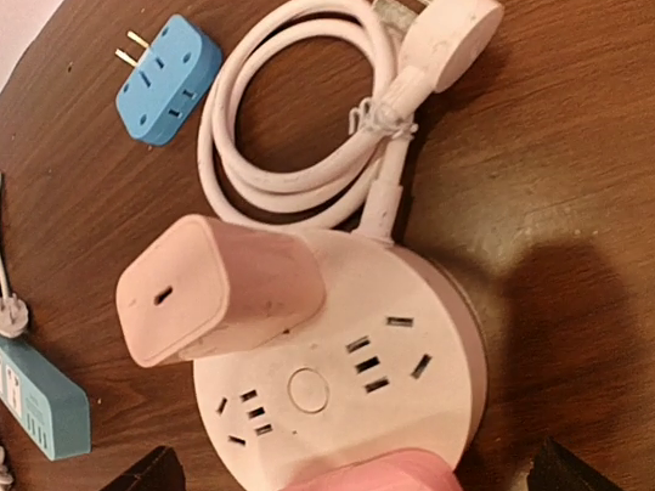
Input: After rotating the photo 90 degrees clockwise, is the blue adapter lower or higher than the round pink socket?
a) lower
b) higher
Output: b) higher
Input: Of the two ends of the x-interval covering the blue adapter and the round pink socket, which, left or right, is set by the blue adapter?
a) right
b) left
Output: b) left
